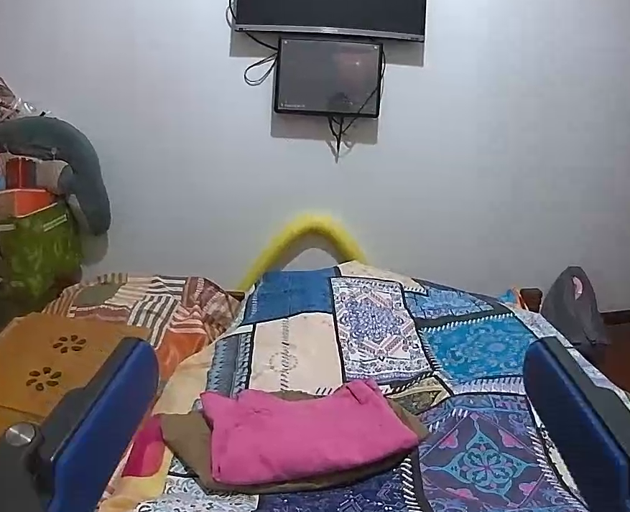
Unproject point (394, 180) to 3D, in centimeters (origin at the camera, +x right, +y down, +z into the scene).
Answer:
(32.8, -30.9, 177.6)

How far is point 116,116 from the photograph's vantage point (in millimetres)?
1660

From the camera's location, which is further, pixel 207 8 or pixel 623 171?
pixel 623 171

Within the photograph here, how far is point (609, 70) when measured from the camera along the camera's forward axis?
1630mm

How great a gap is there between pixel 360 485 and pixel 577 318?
159.9 centimetres

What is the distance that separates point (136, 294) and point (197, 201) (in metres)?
0.695

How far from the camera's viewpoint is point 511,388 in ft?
2.106

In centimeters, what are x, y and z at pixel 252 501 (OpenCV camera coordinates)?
(-7.9, 30.2, 47.6)

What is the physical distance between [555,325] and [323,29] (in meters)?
1.591

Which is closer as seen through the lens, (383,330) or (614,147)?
(383,330)

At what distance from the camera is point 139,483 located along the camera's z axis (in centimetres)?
48.9

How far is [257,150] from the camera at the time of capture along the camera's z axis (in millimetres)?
1725

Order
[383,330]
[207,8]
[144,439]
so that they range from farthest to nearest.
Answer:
[207,8]
[383,330]
[144,439]

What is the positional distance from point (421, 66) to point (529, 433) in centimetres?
149.6

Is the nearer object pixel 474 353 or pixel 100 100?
pixel 474 353

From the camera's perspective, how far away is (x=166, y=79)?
5.336 ft

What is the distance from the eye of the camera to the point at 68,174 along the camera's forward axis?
5.072 ft

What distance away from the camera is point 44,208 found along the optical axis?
147.3 centimetres

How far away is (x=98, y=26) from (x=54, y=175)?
0.670 metres

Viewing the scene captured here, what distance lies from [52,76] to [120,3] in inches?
17.51

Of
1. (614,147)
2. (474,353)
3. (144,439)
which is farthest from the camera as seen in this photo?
(614,147)

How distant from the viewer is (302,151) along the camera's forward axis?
5.685 feet

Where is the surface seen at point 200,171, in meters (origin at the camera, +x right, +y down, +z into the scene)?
(-0.474, -0.338, 1.742)
